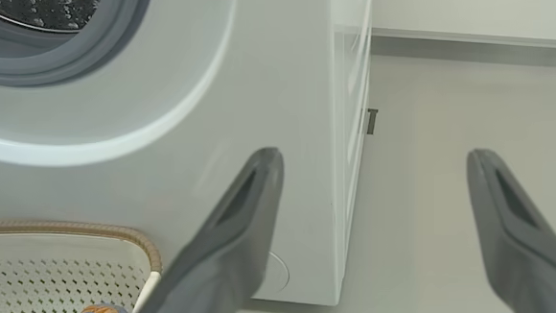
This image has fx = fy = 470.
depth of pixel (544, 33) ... 88.3 cm.
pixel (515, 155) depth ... 73.6 cm.
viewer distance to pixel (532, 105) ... 83.4 cm.
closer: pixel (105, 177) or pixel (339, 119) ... Pixel (339, 119).
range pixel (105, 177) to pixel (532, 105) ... 74.8 cm.
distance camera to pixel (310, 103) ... 35.7 cm.
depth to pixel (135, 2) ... 35.3 cm.
